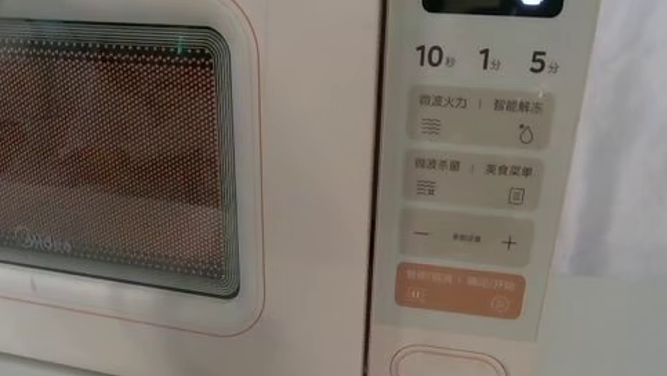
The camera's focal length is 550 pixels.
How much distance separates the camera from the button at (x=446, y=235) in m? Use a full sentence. The button at (x=446, y=235) lies at roughly 0.241m from the camera.
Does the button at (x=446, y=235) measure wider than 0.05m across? no
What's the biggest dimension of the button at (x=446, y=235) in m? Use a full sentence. Measured end to end, the button at (x=446, y=235) is approximately 0.056m.
